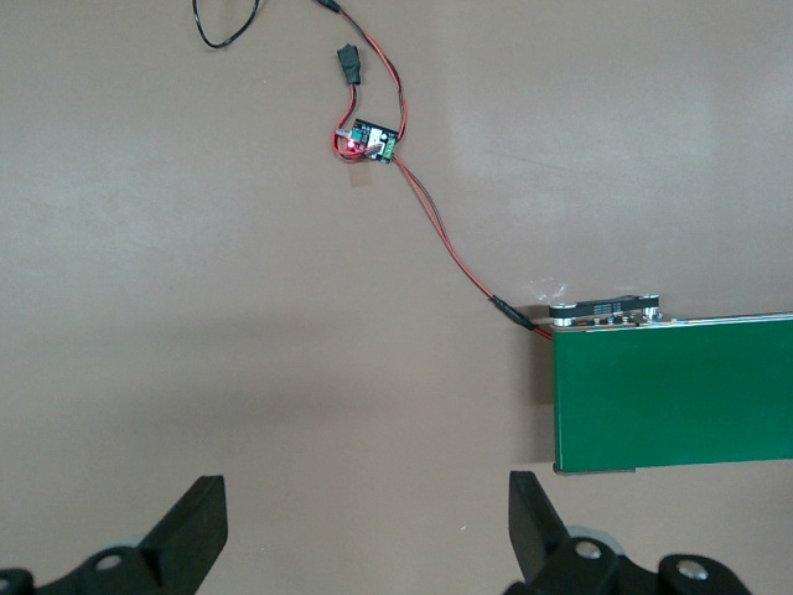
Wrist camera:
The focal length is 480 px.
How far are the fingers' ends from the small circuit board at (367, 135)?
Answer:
It's 42.2 centimetres.
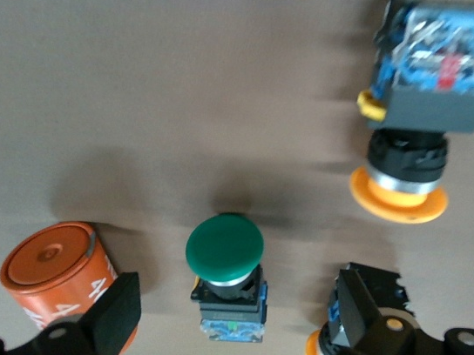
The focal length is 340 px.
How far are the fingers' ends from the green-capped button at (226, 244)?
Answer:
It's 1.8 centimetres.
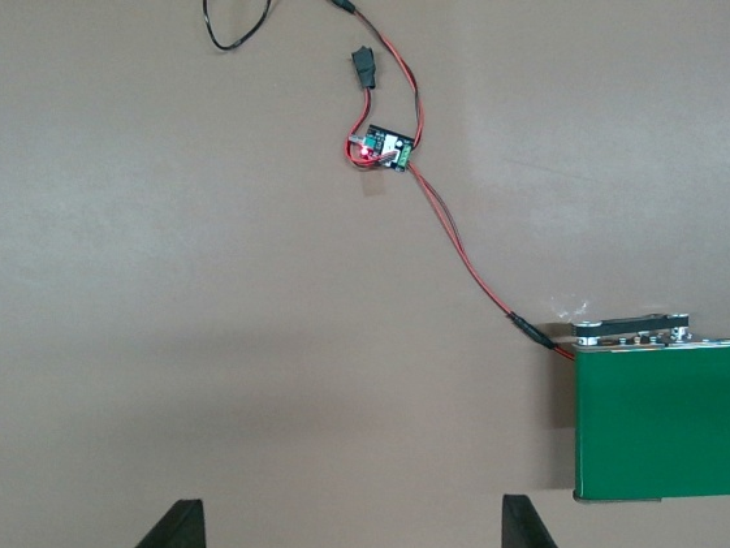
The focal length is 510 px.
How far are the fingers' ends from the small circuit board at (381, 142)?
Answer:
It's 42.2 centimetres.
